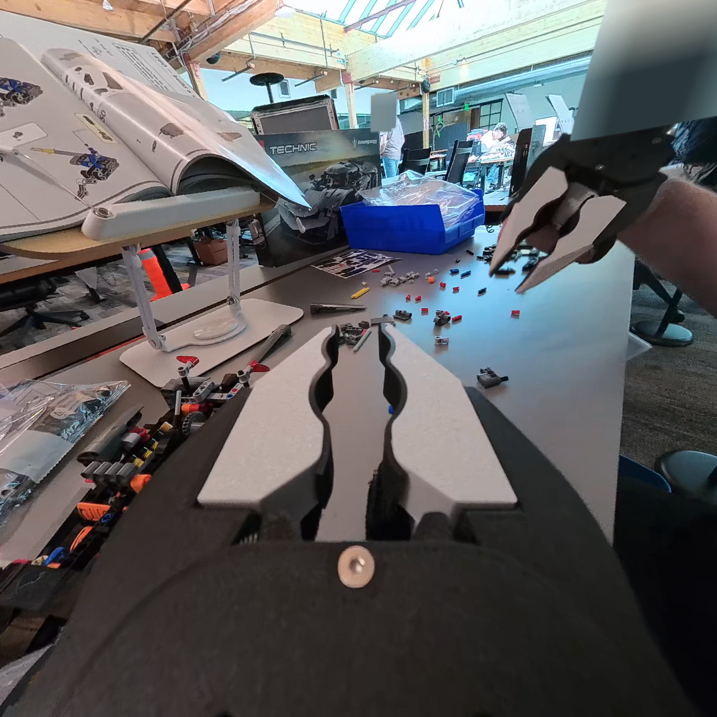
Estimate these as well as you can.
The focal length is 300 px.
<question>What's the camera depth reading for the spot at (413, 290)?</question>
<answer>0.506 m</answer>
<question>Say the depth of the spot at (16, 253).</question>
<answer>0.236 m</answer>
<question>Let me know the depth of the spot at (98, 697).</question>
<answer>0.037 m</answer>
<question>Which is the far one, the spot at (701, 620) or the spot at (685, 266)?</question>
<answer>the spot at (685, 266)</answer>
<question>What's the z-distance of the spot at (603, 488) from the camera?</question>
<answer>0.189 m</answer>
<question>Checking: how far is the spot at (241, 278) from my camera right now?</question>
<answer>0.689 m</answer>
